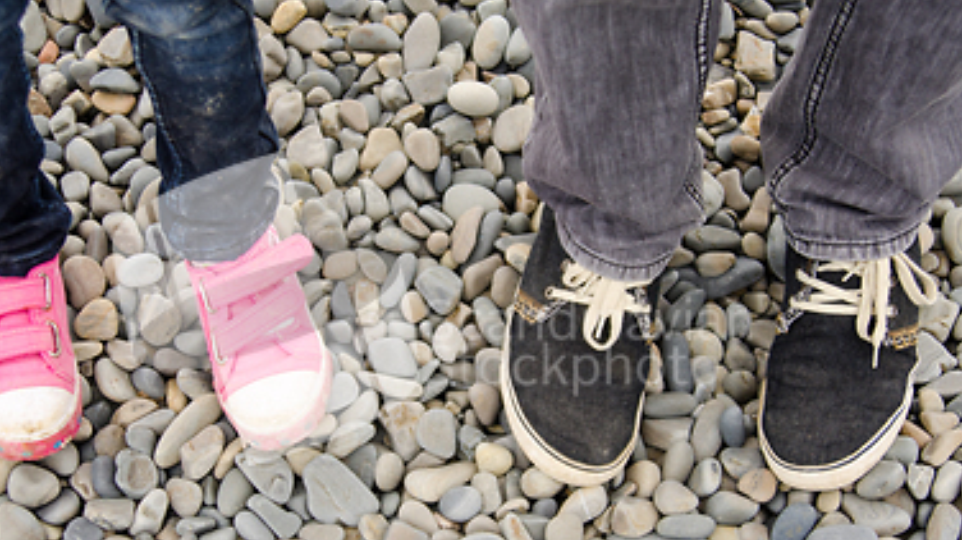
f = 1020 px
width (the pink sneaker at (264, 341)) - 7.4 centimeters.
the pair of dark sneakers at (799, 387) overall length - 26.4 centimeters.
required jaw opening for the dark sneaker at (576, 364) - 9.7 centimeters.
